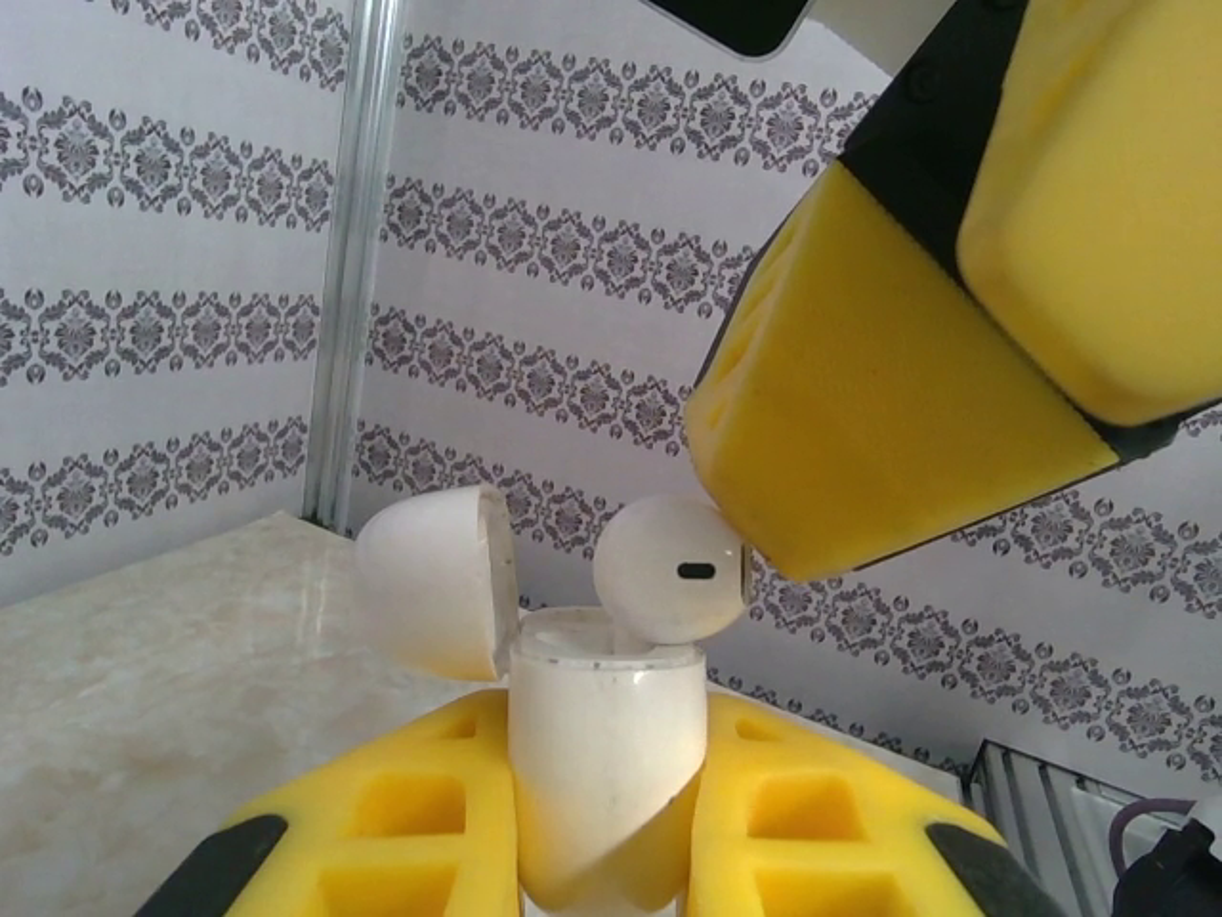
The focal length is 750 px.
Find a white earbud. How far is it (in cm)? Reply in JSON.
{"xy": [669, 566], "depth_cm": 7.8}
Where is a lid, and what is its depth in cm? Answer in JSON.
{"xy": [442, 575], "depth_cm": 7.1}
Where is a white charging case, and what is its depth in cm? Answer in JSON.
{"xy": [596, 767], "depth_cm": 6.7}
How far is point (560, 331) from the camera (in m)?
0.742
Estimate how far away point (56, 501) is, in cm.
59.6
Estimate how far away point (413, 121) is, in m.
0.756
